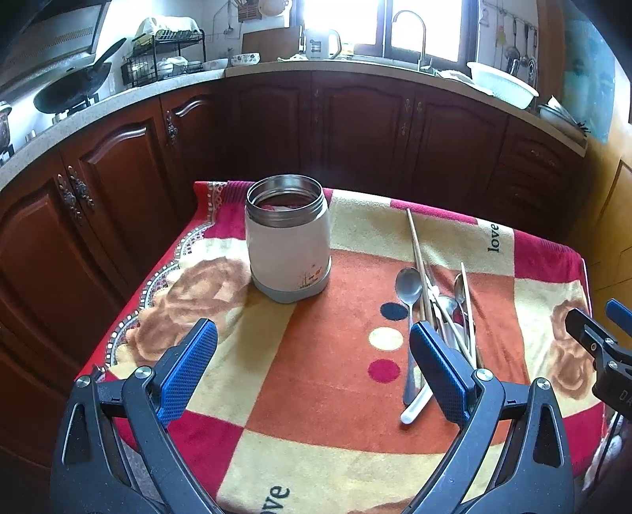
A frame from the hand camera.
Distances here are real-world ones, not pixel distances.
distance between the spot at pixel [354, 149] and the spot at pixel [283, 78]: 43.4 cm
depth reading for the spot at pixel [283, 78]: 79.4 cm
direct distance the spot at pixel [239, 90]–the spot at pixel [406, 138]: 74.9 cm
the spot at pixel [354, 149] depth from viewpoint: 95.5 cm
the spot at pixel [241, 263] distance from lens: 34.8 cm
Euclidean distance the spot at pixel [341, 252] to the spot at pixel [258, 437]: 27.1 cm
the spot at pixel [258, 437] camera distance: 18.6 cm
